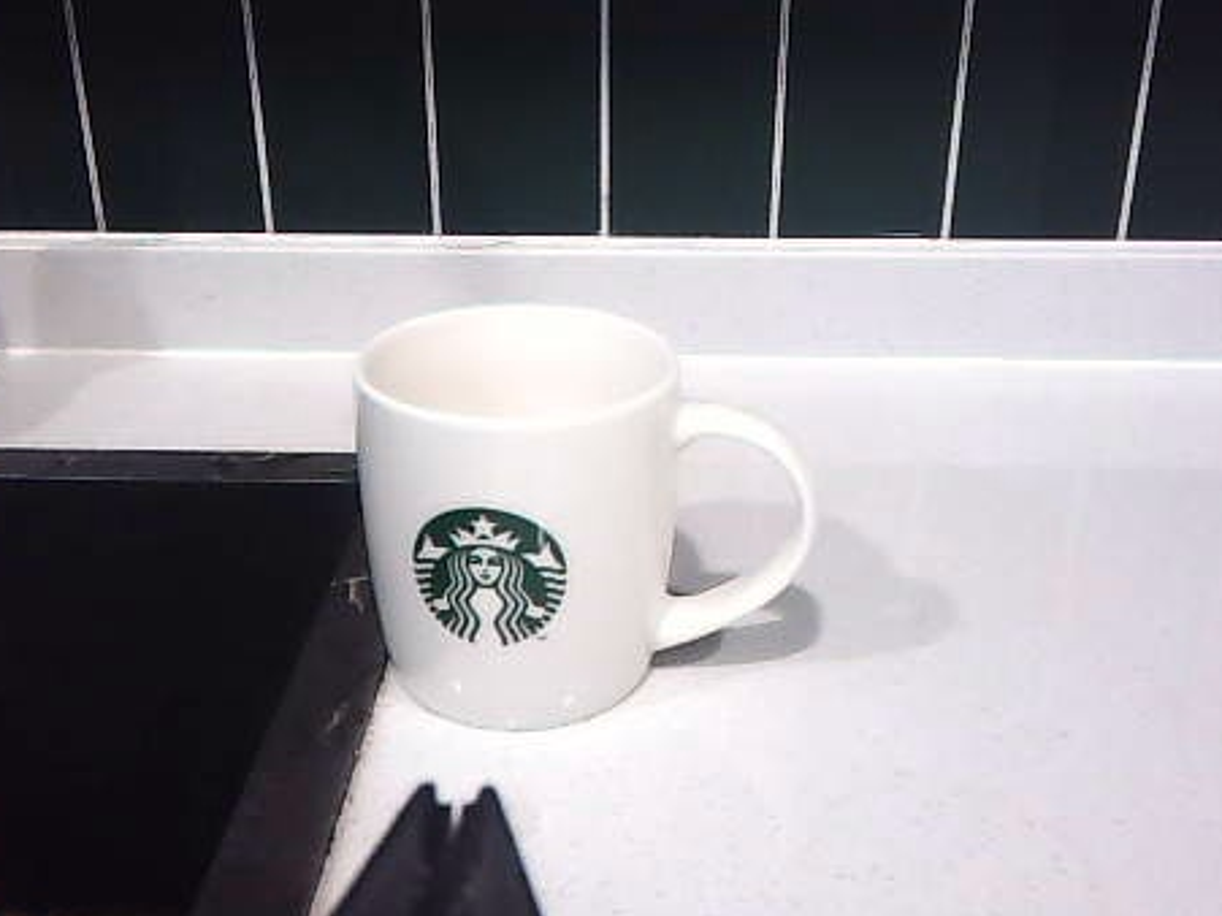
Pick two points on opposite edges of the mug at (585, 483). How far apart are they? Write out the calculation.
Actual span ≈ 10.8 cm
Edges: (562, 308), (615, 705)
Apparent span = √((615 - 562)² + (705 - 308)²) = 401 px
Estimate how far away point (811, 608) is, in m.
0.378
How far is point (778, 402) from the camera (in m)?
0.529
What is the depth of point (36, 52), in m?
0.544
